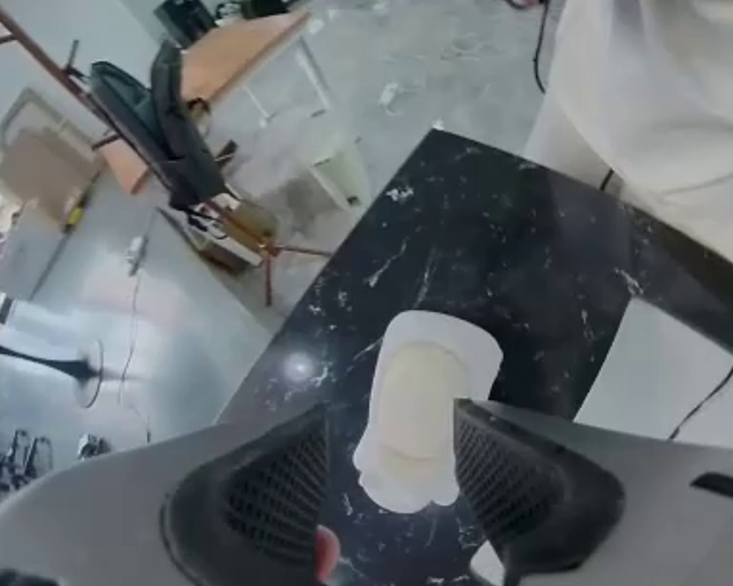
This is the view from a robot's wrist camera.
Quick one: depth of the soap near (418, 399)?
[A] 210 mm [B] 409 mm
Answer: [A]
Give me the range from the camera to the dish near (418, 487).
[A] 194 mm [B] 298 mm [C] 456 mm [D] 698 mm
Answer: [A]
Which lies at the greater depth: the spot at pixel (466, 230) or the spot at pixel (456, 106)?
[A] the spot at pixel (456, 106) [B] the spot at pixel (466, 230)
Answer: [A]
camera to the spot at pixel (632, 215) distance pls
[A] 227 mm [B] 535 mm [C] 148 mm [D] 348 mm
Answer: [A]
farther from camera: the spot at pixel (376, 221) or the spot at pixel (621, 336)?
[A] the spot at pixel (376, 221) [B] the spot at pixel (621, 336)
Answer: [A]
